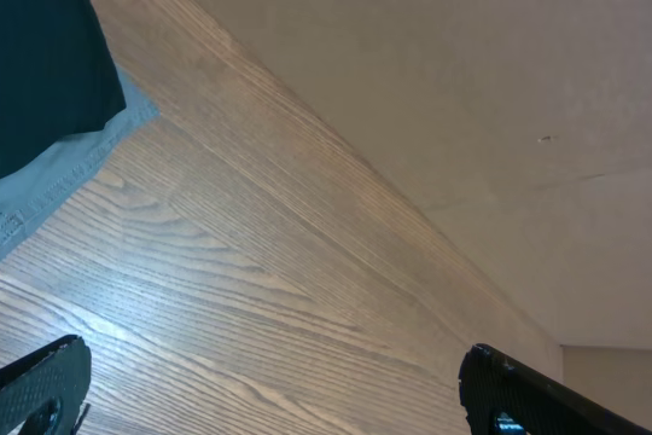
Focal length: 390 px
How should I move, left or right, to get my gripper in line with the black garment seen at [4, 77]? Answer: Hmm, left.
tell me up or down in the wrist image to point at the black garment Answer: Up in the wrist-cam view.
